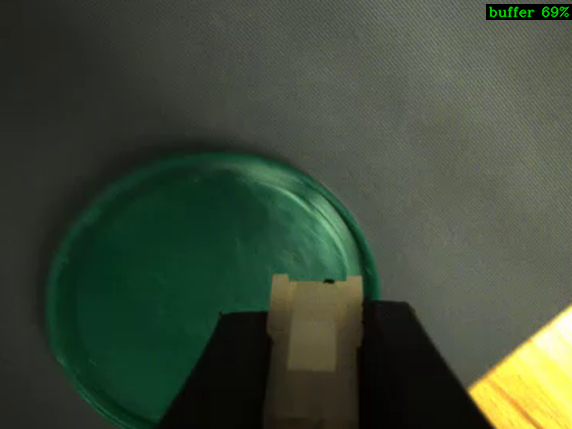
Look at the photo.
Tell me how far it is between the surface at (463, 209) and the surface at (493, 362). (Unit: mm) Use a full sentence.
The actual distance between the surface at (463, 209) and the surface at (493, 362) is close to 44 mm.
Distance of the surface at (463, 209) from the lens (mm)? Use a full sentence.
The surface at (463, 209) appears at a camera distance of 219 mm.
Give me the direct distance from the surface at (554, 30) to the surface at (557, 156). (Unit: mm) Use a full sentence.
As the crow flies, the surface at (554, 30) to the surface at (557, 156) is 29 mm.
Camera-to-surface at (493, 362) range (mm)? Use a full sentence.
From the lens, the surface at (493, 362) is about 237 mm away.
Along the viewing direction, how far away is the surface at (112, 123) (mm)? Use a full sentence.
The estimated depth of the surface at (112, 123) from the camera is 207 mm.
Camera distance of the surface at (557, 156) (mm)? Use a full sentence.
The distance between the camera and the surface at (557, 156) comes out to 217 mm.
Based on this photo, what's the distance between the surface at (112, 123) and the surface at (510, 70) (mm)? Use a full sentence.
The real-world distance between the surface at (112, 123) and the surface at (510, 70) is approximately 89 mm.
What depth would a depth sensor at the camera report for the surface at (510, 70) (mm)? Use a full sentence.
The photo places the surface at (510, 70) at a depth of 211 mm.
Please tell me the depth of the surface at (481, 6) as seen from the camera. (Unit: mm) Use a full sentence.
The surface at (481, 6) lies at roughly 205 mm from the camera.
